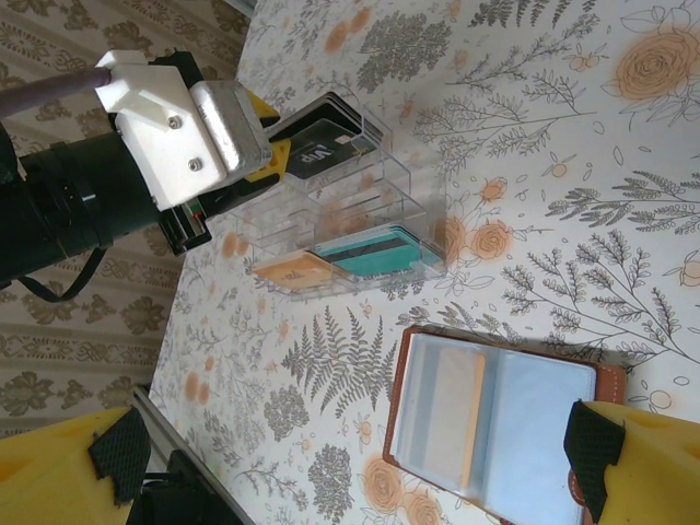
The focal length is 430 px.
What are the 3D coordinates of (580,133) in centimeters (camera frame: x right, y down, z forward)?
(14.9, -8.4, 27.8)

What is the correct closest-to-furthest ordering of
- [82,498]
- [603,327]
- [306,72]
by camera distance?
1. [82,498]
2. [603,327]
3. [306,72]

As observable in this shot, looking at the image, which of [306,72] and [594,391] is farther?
[306,72]

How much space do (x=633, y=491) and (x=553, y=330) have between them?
0.669ft

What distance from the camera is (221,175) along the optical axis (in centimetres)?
19.1

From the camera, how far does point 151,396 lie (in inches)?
26.97

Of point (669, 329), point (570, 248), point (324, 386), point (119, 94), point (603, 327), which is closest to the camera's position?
point (119, 94)

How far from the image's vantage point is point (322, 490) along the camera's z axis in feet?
1.22

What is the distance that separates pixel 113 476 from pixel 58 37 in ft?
2.47

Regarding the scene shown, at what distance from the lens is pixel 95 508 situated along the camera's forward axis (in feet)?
0.25

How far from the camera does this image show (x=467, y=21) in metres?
0.37

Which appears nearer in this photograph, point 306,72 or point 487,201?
point 487,201

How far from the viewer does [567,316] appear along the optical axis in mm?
259

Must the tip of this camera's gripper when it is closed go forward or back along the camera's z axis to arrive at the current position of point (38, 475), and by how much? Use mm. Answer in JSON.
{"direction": "back", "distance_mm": 30}

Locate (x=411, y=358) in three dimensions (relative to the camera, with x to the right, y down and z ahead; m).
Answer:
(0.044, 0.072, 0.322)

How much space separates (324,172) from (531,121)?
0.16 m

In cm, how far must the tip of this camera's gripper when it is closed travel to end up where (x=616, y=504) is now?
5.1

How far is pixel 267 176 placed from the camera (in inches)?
10.78

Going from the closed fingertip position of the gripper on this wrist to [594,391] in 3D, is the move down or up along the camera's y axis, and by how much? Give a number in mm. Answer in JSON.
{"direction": "down", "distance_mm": 33}

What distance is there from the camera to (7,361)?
0.62 m

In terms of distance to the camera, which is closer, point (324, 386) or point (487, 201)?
point (487, 201)

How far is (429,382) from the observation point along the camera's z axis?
0.30 meters

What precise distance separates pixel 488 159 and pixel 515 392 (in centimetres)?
17.0

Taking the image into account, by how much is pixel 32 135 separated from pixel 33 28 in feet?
0.48

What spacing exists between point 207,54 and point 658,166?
74.6 centimetres

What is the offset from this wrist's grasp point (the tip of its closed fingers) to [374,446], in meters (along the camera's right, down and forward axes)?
(0.016, 0.113, 0.250)

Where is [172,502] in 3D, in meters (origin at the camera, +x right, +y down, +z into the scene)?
(-0.198, 0.263, 0.462)
